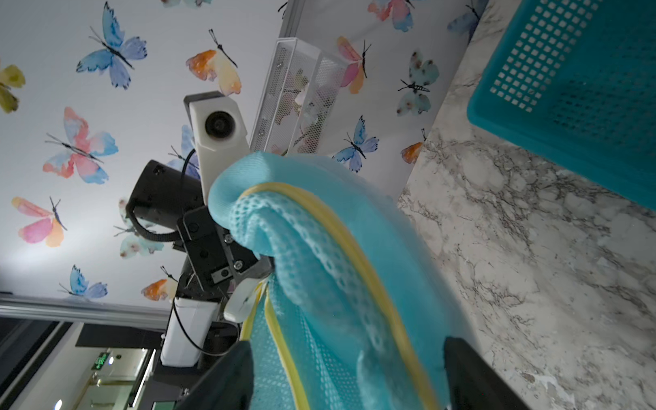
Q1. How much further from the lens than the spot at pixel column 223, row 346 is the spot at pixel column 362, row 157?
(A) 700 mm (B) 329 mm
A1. (B) 329 mm

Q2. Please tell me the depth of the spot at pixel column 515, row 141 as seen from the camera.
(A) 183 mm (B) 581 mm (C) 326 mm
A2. (C) 326 mm

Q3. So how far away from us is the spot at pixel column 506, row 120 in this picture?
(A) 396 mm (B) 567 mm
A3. (A) 396 mm

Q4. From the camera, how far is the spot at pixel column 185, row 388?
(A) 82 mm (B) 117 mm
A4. (A) 82 mm

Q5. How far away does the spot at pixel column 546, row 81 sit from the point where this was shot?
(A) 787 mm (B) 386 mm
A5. (B) 386 mm

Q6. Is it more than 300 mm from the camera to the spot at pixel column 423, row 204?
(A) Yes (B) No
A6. (A) Yes

